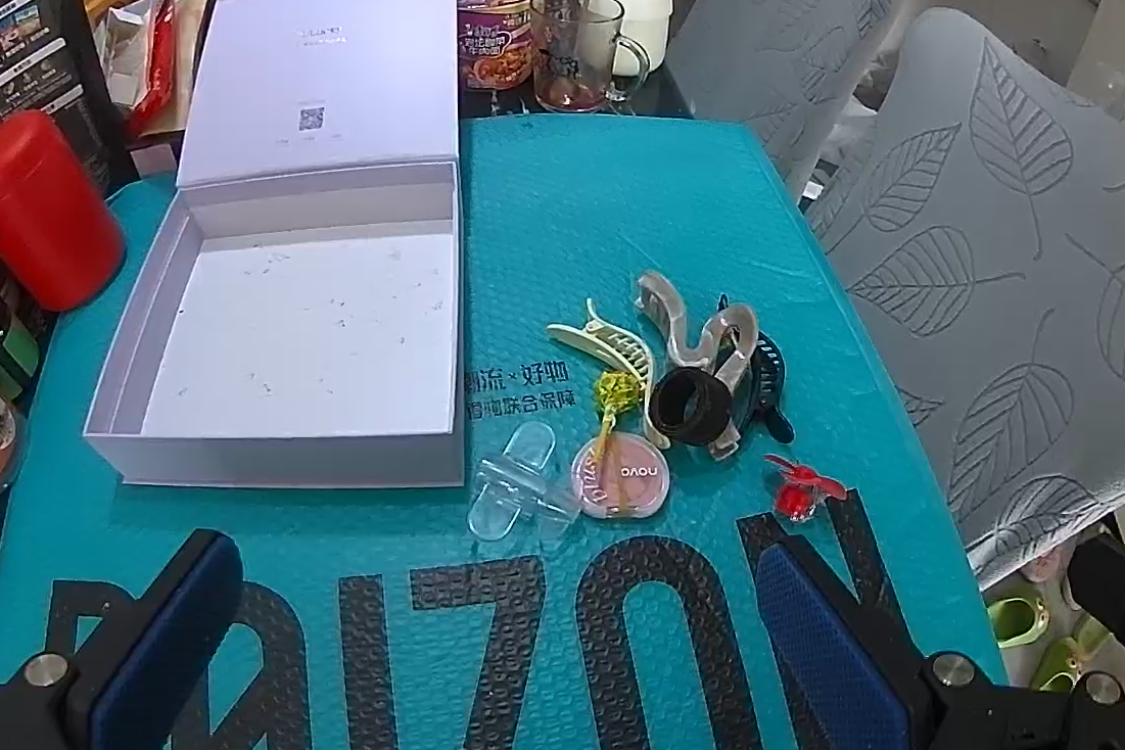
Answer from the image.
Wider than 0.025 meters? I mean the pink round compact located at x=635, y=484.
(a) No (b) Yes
(b)
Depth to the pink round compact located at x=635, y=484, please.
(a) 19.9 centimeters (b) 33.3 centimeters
(b)
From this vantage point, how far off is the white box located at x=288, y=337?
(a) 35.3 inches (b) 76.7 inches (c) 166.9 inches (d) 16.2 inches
(d)
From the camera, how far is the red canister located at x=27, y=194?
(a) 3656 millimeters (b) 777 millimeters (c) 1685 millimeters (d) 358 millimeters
(d)
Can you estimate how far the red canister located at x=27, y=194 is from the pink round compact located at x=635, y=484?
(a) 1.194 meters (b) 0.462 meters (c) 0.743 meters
(b)
